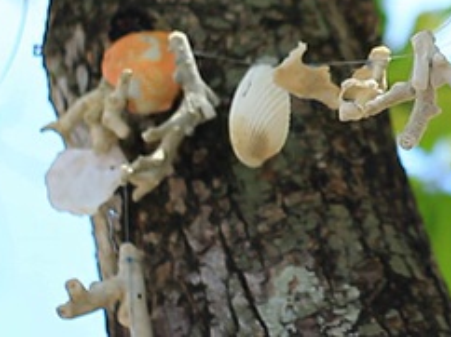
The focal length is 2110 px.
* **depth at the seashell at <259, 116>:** 93.9 cm
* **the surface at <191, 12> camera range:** 102.8 cm
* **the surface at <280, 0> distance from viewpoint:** 104.8 cm
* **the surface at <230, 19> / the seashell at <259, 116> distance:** 10.3 cm
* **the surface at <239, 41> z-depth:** 102.3 cm
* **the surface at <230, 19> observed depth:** 102.9 cm
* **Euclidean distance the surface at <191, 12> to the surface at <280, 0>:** 4.6 cm
